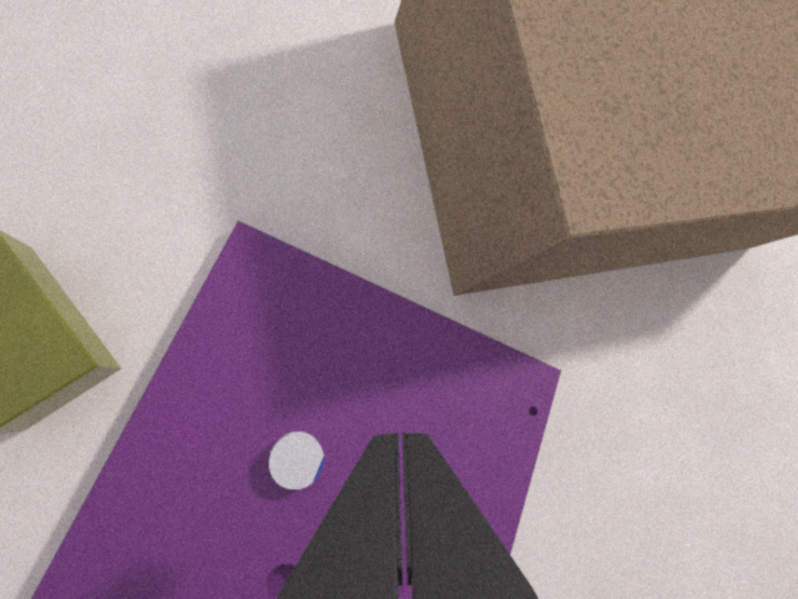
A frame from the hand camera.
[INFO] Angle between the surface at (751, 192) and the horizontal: 0 deg
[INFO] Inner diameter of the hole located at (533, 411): 0.004 metres
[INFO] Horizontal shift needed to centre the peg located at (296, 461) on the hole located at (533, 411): 0.101 metres
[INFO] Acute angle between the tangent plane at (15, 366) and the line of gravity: 90 deg
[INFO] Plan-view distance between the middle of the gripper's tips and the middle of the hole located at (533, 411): 0.077 metres
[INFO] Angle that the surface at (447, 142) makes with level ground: 90 deg
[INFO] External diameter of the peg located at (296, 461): 0.019 metres
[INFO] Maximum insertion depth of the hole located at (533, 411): 0.005 metres
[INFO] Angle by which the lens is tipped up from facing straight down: 19 deg
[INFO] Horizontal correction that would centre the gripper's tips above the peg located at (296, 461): 0.026 metres
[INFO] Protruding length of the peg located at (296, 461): 0.007 metres
